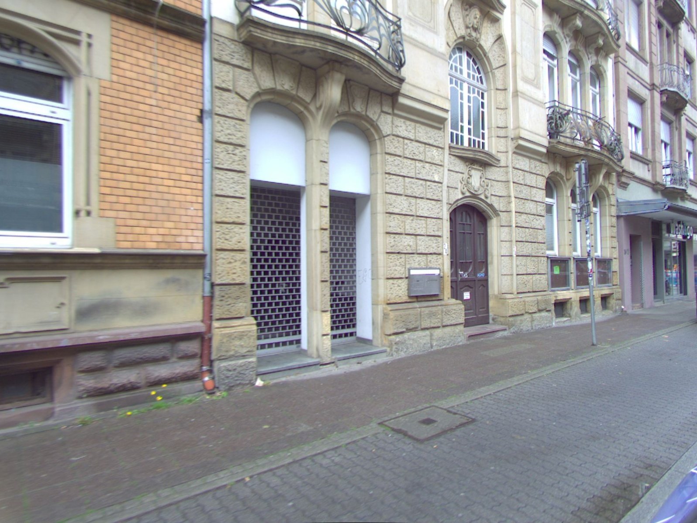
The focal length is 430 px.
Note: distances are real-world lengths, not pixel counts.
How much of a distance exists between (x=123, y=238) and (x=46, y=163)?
102cm

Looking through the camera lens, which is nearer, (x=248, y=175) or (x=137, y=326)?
(x=137, y=326)

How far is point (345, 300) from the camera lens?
834 centimetres

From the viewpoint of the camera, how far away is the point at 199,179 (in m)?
5.07

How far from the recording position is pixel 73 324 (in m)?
4.29

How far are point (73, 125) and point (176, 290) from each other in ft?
6.28

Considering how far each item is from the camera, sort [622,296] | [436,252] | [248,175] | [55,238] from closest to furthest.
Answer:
1. [55,238]
2. [248,175]
3. [436,252]
4. [622,296]

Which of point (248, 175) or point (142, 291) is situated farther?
point (248, 175)

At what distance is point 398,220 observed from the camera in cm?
708

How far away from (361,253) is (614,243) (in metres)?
9.61

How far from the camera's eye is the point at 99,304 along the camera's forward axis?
14.5ft

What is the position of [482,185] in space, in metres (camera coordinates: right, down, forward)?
(2.77, -1.50, 8.85)

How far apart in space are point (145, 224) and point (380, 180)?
363cm

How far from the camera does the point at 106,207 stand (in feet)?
14.7

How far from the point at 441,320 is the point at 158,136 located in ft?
16.9

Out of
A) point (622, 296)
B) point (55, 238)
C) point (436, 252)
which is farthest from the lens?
point (622, 296)

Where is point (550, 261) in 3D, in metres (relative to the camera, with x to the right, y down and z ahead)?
(4.89, 0.00, 10.34)

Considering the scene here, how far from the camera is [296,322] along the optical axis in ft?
21.9

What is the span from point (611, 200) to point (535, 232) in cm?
489

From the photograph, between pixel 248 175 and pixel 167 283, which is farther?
pixel 248 175

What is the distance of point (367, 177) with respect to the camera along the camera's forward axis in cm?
704

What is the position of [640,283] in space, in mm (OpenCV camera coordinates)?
(9768, 693, 14278)

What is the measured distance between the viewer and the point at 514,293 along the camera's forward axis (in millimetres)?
9270
